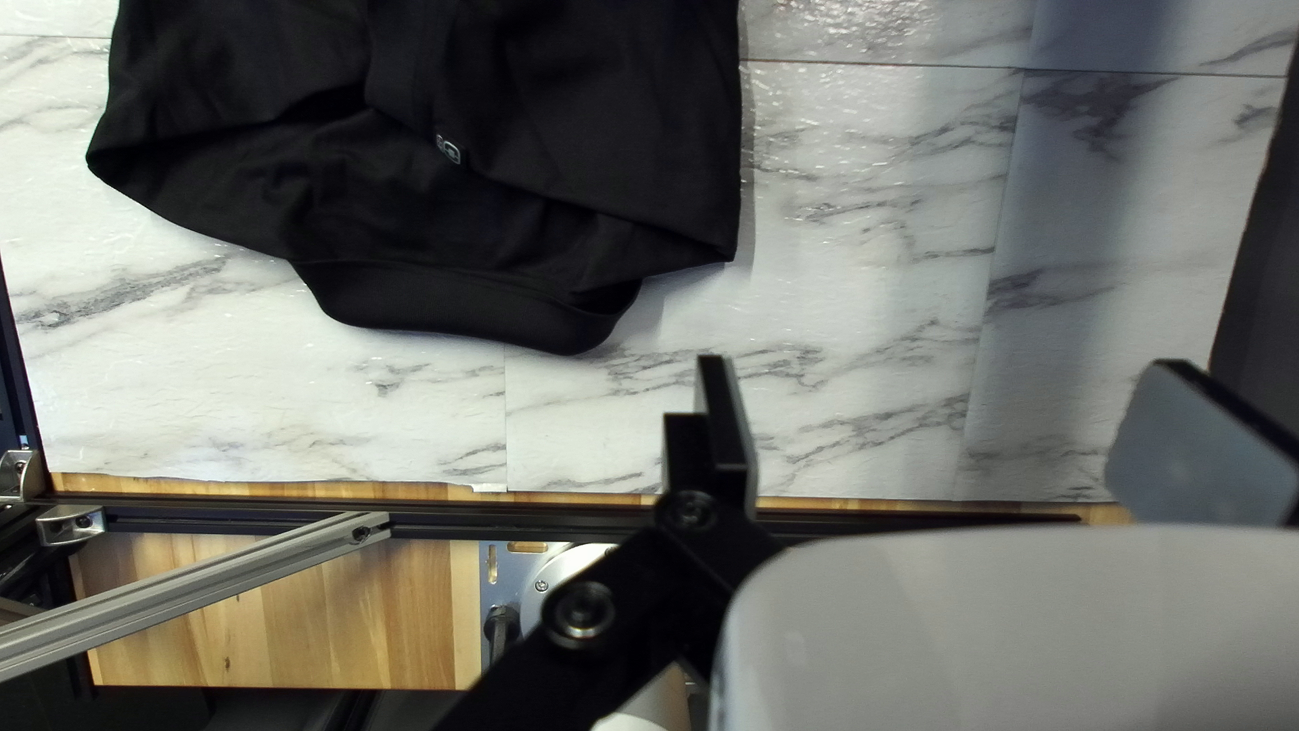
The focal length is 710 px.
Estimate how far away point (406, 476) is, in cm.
47.9
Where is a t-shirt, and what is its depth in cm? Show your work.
Pixel: (540, 149)
Endpoints: (99, 177), (740, 177)
Apparent size = 740 - 99 = 641 px
Physical size ~ 36.1 cm
Depth = focal length * physical size / apparent size = 710 * 36.1 / 641 = 40.0 cm
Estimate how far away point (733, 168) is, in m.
0.416
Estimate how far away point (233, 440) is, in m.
0.469
